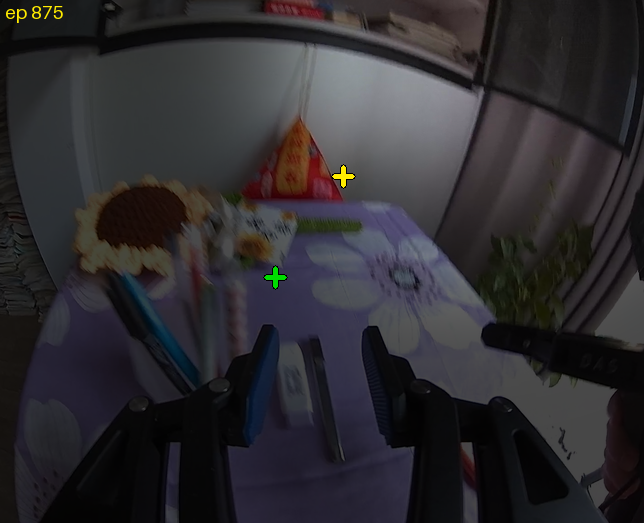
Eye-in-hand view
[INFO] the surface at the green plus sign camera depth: 0.332m
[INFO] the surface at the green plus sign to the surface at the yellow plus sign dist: 0.470m
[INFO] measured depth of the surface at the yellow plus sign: 0.716m
